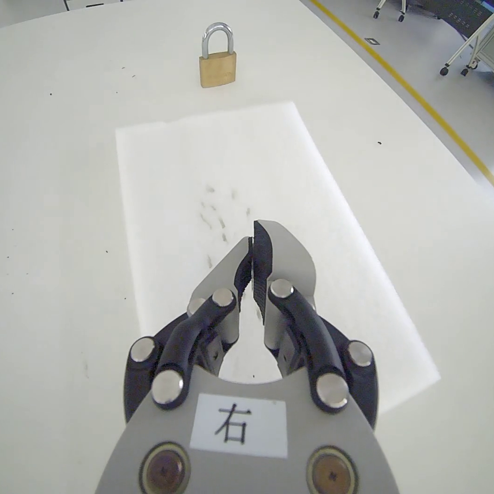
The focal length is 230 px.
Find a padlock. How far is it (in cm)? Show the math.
Pixel: (217, 62)
Edge pixels: (201, 55), (236, 55)
Size in the image = 236 − 201 = 35 px
Actual size ≈ 4.1 cm
Depth = focal length × actual size ÷ size in the image = 230 × 4.1 ÷ 35 = 26.9 cm
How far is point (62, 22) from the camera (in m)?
0.331
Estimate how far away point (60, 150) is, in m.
0.215
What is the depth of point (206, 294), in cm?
9.3
